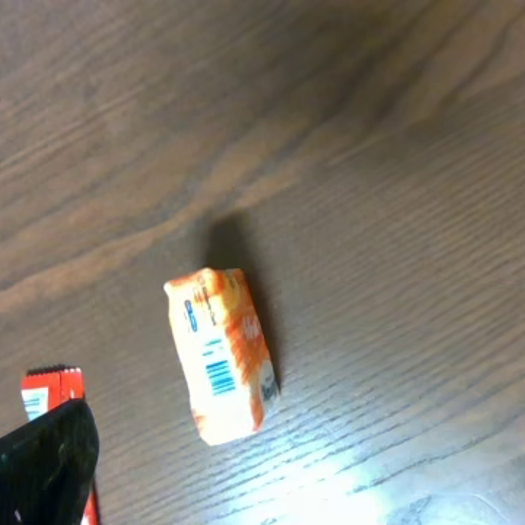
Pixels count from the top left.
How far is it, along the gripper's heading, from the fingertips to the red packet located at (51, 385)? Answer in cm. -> About 14.0 centimetres.
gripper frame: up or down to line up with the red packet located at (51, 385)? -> Down.
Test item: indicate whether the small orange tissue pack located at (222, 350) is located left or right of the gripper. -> Left.
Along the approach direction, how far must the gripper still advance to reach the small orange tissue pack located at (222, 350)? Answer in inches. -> About 3.9 inches.
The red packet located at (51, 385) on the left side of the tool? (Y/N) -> Y.
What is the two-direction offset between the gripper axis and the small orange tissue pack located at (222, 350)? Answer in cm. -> Left 4.5 centimetres and down 5.0 centimetres.
